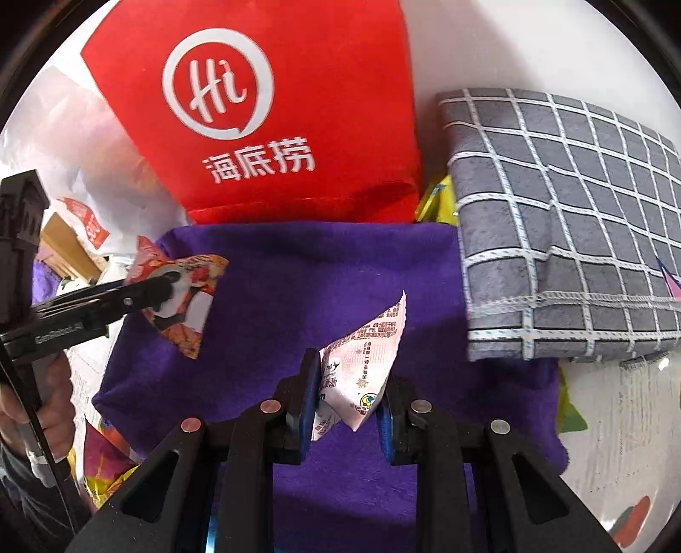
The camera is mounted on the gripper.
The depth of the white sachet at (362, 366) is nine centimetres.
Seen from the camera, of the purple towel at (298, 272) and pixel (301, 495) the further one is the purple towel at (298, 272).
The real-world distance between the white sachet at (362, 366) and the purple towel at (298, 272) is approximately thirteen centimetres.
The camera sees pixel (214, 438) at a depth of six centimetres.
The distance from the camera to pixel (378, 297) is eighteen centimetres.
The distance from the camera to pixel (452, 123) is sixteen centimetres.
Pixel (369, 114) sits twelve centimetres from the camera.
